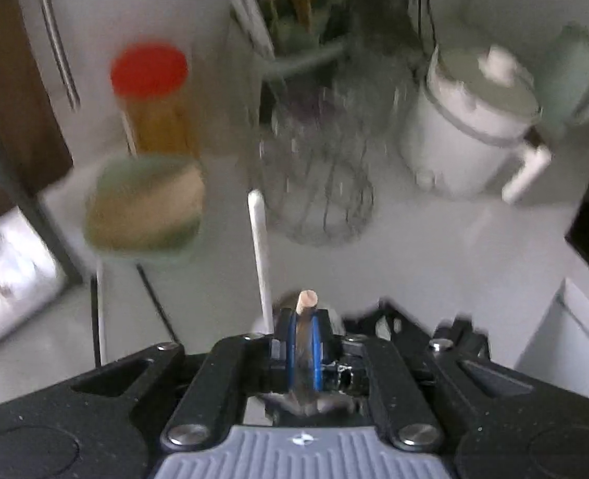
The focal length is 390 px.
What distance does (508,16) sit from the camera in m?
0.85

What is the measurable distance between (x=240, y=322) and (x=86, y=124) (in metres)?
0.33

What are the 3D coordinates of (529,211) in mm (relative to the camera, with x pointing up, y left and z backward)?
(46, -407, -592)

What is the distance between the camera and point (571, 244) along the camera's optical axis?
0.57 meters

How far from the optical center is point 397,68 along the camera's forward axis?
486mm

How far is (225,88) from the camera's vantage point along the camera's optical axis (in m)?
0.51

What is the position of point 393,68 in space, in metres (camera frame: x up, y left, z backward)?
(0.232, -0.135, -0.485)

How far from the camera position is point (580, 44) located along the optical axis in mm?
549

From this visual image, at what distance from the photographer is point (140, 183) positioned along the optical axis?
1.476 feet

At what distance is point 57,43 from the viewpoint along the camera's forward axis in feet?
1.00

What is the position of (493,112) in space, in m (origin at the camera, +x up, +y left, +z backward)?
(0.157, -0.247, -0.424)

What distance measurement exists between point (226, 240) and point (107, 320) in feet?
0.58

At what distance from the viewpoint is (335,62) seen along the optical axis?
1.736 ft

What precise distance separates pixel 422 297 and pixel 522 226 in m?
0.25

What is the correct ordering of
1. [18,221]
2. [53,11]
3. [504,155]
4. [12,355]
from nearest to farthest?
[53,11] → [12,355] → [18,221] → [504,155]

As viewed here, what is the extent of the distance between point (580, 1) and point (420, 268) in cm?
86.9

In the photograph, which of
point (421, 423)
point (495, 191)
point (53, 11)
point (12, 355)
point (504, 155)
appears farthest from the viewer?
point (495, 191)

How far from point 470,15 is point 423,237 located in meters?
0.84

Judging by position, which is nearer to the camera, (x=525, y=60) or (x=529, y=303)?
(x=529, y=303)

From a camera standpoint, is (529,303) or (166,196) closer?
(166,196)

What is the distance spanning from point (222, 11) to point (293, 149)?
230 millimetres

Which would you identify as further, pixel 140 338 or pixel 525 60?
pixel 525 60

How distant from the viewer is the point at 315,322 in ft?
0.42
